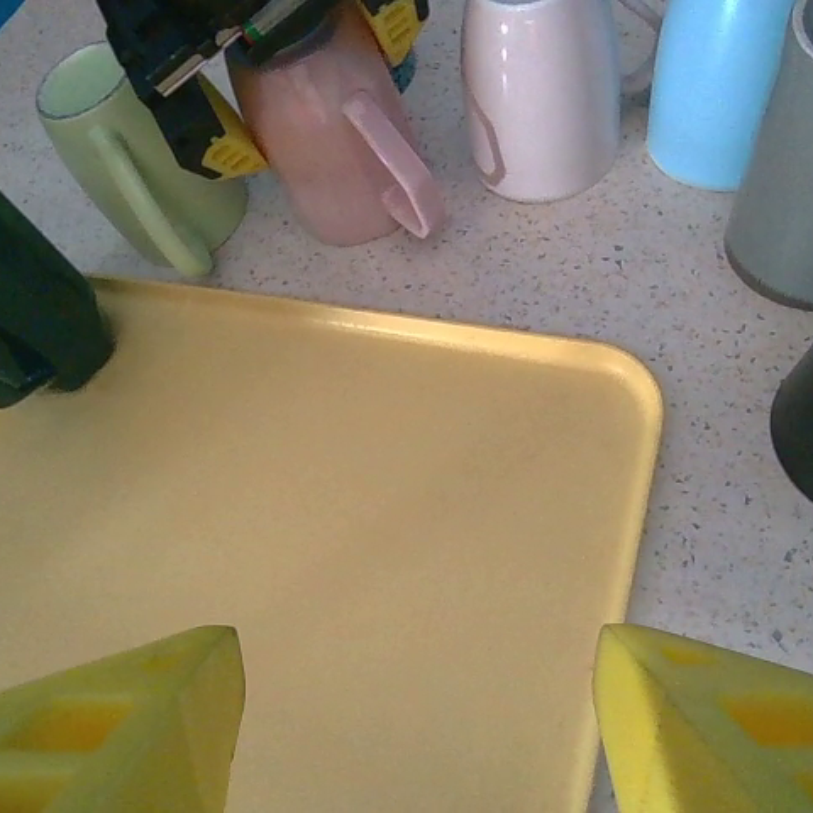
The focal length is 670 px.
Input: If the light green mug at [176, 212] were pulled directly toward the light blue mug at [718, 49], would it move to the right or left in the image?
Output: Right
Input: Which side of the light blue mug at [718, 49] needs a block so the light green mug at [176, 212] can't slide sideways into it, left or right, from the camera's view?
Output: Left
